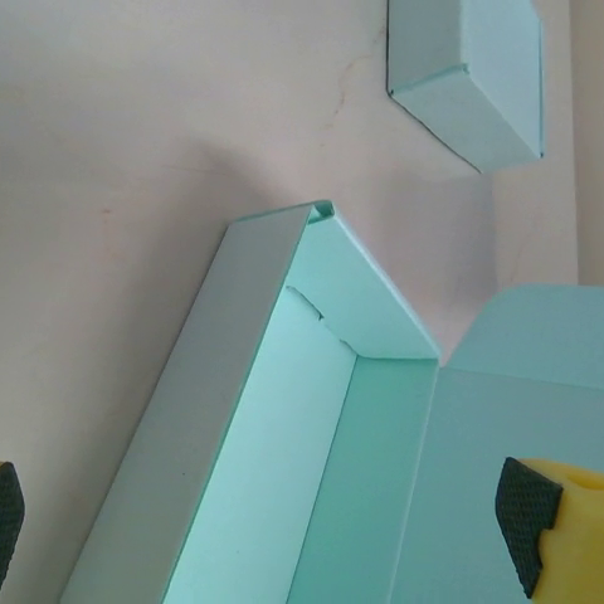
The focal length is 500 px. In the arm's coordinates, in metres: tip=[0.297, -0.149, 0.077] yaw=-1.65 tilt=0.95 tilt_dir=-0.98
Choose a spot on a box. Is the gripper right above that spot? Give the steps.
Box: pixel (464, 57)
Going straight down, the gripper lands at: (91, 442)
Error right in the picture ≈ 0.168 m
Error up in the picture ≈ 0.164 m
Picture right, in the arm's axes = (cos(yaw), sin(yaw)) = (cos(-1.65), sin(-1.65)) = (-0.079, -0.997)
Picture up, in the arm's axes = (-sin(yaw), cos(yaw)) = (0.997, -0.079)
Move = error right · picture right + error up · picture up = 0.168 · (-0.079, -0.997) + 0.164 · (0.997, -0.079) = (0.150, -0.180) m
Target = tip + move = (0.297, -0.149) + (0.150, -0.180) = (0.447, -0.329) m
Distance to move = √(0.150² + (-0.180)²) = 0.234 m
Lined up (within 0.02 m)? 0.234 ≥ 0.02, so no
